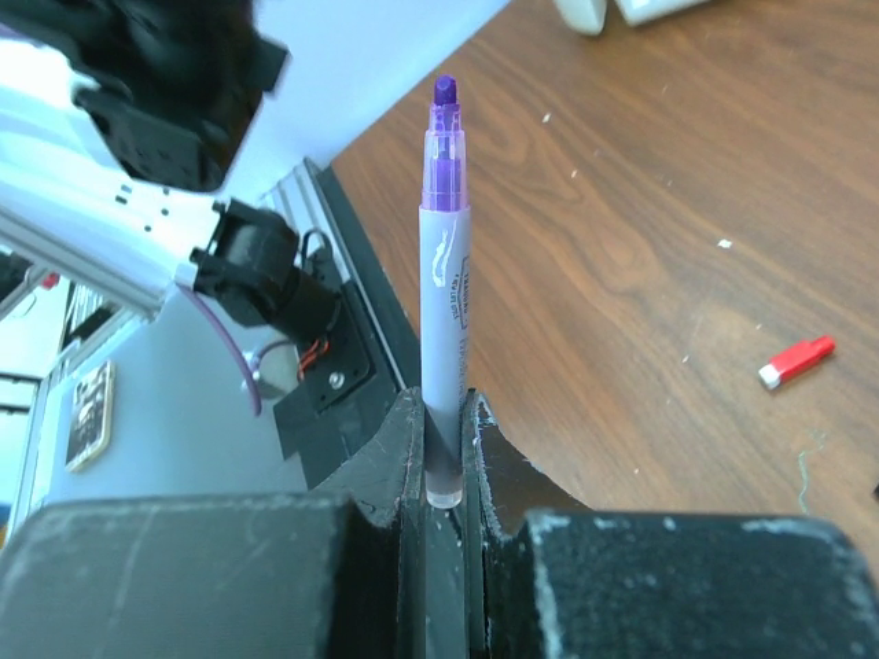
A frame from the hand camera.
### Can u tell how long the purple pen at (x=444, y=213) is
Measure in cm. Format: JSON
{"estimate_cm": 9.7}

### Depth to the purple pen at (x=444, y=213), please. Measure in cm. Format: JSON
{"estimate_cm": 11.2}

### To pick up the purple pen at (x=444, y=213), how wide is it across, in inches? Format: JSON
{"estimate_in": 0.4}

